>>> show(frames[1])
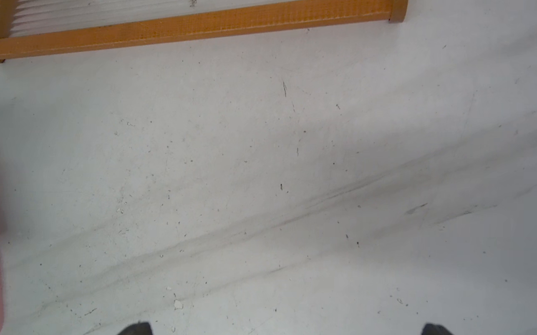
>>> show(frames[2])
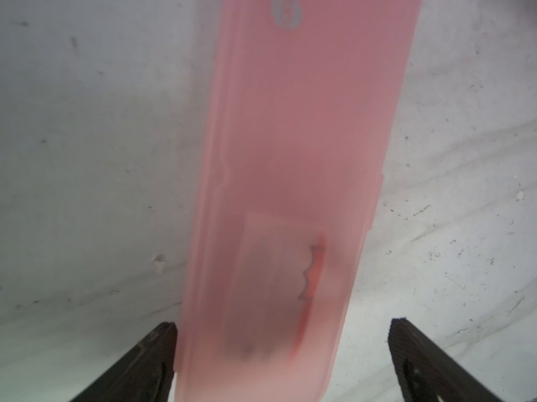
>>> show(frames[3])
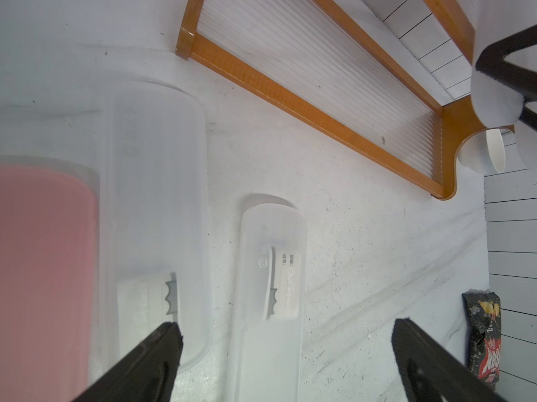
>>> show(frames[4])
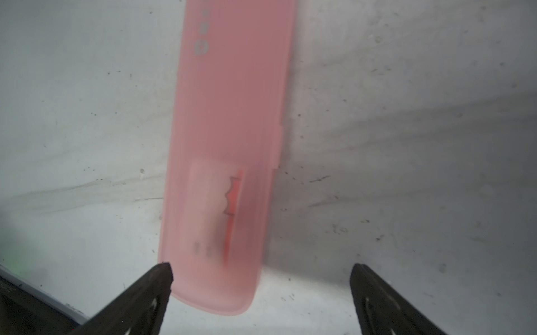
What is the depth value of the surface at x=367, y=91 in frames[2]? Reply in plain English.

The surface at x=367, y=91 in frames[2] lies at roughly 10 cm from the camera.

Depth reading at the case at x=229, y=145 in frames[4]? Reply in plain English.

Along the camera's viewing axis, the case at x=229, y=145 in frames[4] is 13 cm out.

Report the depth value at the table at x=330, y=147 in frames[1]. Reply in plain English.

The table at x=330, y=147 in frames[1] has a depth from the camera of 23 cm.

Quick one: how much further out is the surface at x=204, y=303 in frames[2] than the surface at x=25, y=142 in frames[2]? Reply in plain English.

The extra depth of the surface at x=204, y=303 in frames[2] over the surface at x=25, y=142 in frames[2] is 3 cm.

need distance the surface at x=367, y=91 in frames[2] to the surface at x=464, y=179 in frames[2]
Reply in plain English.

The surface at x=367, y=91 in frames[2] and the surface at x=464, y=179 in frames[2] sit about 8 cm from each other.

